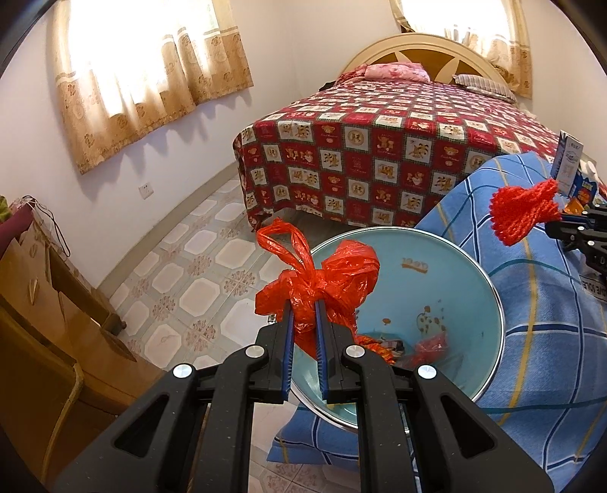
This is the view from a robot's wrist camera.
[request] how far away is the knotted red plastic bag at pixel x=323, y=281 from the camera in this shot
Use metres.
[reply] 0.131
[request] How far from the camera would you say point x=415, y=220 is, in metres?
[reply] 0.775
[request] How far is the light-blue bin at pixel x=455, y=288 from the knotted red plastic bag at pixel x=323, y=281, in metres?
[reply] 0.201
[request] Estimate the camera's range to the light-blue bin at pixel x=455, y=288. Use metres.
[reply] 0.234
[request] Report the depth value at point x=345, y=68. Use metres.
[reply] 1.977
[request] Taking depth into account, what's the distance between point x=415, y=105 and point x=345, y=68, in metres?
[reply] 1.838
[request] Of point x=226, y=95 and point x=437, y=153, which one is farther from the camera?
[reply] point x=226, y=95
